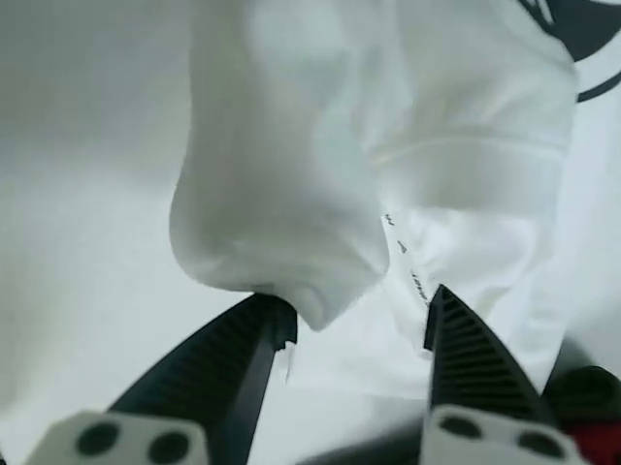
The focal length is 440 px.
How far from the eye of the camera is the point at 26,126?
14.3cm

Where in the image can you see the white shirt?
[280, 194]

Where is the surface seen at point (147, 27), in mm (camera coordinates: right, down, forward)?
(-54, -64, 137)

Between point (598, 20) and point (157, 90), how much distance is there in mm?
154

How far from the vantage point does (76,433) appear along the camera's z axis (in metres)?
0.075

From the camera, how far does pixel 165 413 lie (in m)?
0.085

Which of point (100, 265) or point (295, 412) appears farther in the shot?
point (295, 412)

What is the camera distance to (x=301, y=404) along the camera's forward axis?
0.200 meters

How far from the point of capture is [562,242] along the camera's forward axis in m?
0.186

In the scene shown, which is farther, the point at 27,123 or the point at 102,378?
the point at 102,378

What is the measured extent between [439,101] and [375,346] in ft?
0.347

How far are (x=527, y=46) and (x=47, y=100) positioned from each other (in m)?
0.157

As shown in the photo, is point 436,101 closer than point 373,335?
Yes

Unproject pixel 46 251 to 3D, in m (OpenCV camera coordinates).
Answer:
(-0.099, 0.007, 0.159)

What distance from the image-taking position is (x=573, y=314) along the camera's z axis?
7.91 inches

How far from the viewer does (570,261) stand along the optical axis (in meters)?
0.190

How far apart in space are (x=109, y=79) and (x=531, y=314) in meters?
0.189

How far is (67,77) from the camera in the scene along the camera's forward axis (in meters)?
0.139
